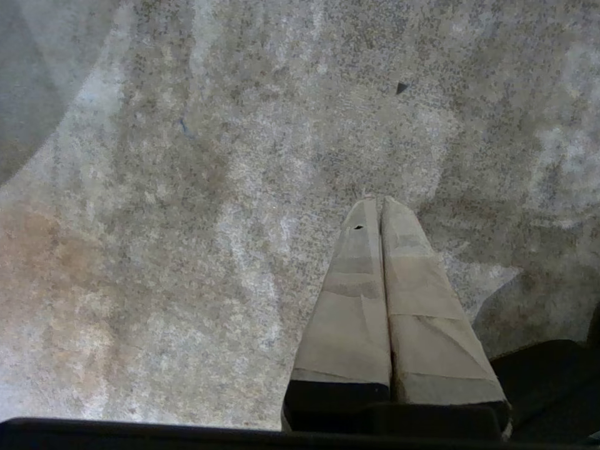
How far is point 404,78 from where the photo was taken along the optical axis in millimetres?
438

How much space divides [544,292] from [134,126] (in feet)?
1.765

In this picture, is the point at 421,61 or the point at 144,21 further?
the point at 144,21

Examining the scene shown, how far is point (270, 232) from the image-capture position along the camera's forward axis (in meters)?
0.504

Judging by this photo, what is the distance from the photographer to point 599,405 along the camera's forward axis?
0.891 ft

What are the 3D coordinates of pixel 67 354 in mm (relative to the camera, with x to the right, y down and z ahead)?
(-325, 183, 597)

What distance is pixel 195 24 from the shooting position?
457 millimetres

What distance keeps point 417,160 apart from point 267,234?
0.663 feet

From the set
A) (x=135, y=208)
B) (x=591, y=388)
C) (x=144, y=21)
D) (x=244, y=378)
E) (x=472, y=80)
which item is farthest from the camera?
(x=244, y=378)

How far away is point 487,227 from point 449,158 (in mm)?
97

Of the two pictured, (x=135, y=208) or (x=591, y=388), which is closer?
(x=591, y=388)

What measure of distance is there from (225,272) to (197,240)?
0.053 metres

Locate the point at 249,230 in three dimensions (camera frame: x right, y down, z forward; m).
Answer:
(-0.062, 0.008, 0.508)

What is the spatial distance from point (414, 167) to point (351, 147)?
7.7cm

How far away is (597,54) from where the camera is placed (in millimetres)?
402

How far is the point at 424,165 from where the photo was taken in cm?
45.8

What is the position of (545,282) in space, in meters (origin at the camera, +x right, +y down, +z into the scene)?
(0.305, 0.071, 0.471)

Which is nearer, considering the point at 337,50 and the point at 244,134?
the point at 337,50

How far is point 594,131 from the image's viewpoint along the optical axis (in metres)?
0.420

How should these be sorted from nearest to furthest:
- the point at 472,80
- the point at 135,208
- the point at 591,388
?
the point at 591,388 → the point at 472,80 → the point at 135,208

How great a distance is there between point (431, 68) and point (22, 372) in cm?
69.1

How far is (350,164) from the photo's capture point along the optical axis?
470mm

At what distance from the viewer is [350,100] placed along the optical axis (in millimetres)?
452
